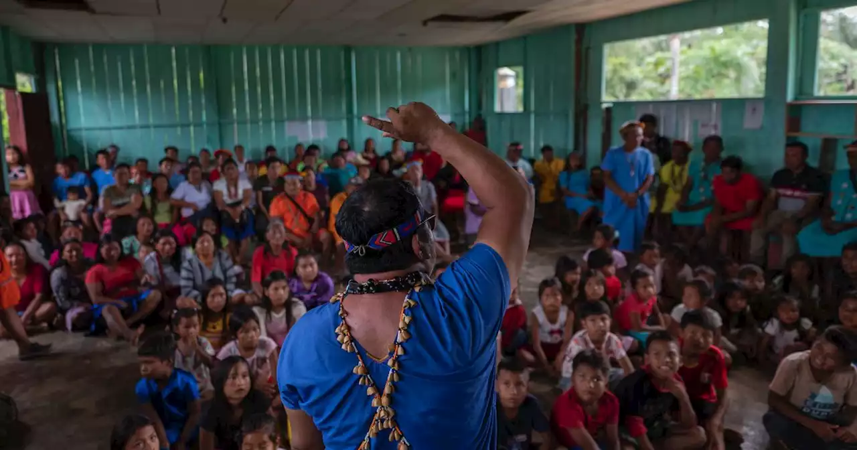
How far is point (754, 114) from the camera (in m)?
6.559
